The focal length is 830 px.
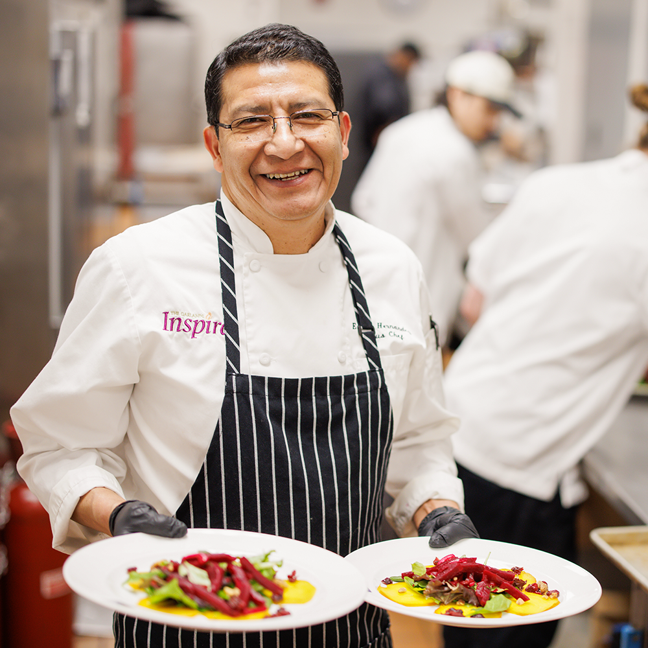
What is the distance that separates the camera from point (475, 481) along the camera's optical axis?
2393 millimetres

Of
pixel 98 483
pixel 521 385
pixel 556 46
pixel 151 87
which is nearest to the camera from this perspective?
pixel 98 483

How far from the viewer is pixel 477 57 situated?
13.3 feet

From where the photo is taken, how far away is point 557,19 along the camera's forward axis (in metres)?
5.21

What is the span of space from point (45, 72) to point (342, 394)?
184 cm

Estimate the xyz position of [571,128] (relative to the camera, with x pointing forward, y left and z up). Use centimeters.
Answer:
(510, -152, 120)

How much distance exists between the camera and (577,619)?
10.1ft

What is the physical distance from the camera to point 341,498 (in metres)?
1.41

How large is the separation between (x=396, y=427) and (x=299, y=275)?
0.37 m

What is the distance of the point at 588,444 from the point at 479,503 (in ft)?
1.14

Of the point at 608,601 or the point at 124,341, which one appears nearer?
the point at 124,341

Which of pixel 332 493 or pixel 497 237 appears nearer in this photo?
pixel 332 493

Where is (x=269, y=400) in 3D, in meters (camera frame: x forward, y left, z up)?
(1.35, 0.09, -0.12)

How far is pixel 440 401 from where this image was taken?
1.65 meters

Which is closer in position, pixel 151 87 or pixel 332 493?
pixel 332 493

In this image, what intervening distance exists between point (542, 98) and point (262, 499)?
19.9ft

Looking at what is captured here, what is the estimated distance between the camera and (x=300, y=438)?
1.37 metres

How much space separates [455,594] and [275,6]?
818cm

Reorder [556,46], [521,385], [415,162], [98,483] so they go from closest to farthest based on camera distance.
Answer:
[98,483], [521,385], [415,162], [556,46]

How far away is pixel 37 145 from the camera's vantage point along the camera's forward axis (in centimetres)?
274

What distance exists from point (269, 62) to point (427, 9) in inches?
329

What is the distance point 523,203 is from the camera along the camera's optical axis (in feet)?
8.16

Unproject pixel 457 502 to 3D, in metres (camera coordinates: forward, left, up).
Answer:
(1.56, -0.25, -0.34)
